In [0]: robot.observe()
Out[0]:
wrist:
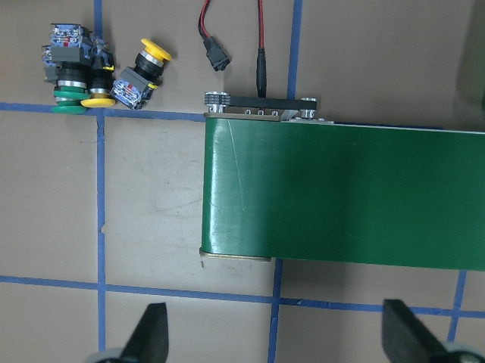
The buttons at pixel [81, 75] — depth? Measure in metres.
0.393 metres
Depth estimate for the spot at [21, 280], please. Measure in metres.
0.490 metres
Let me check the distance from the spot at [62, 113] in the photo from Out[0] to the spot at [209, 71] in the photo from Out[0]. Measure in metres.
0.188 metres
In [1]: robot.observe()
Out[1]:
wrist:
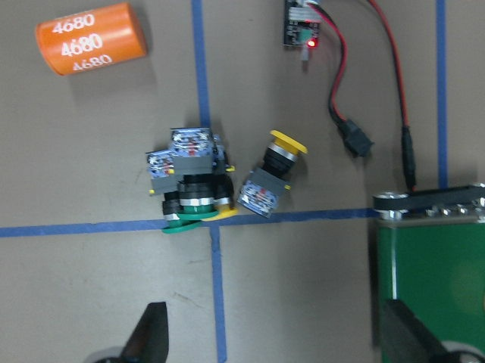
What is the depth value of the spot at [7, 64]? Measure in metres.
0.336 metres
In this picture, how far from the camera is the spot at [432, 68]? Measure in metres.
0.354 metres
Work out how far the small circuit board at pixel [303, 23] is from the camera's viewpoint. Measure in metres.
0.338 metres
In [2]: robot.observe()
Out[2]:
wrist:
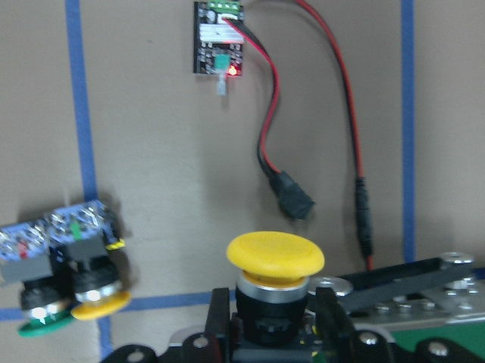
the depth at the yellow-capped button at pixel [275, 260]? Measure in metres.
0.135 metres
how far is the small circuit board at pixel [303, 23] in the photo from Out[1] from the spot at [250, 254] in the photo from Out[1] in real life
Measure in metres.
0.234 metres
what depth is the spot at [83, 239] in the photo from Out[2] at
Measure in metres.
0.231 metres
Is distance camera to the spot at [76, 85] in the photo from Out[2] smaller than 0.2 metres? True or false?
false
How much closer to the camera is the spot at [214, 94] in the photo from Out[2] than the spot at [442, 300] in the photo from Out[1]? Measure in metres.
0.042 metres
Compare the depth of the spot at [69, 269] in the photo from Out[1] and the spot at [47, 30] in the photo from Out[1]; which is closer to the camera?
the spot at [47, 30] in the photo from Out[1]
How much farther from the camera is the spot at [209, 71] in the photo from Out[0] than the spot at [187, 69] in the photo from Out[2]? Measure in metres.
0.178 metres
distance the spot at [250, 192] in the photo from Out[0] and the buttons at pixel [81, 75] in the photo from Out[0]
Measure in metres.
0.230 metres
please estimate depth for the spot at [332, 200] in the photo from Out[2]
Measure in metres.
0.271 metres
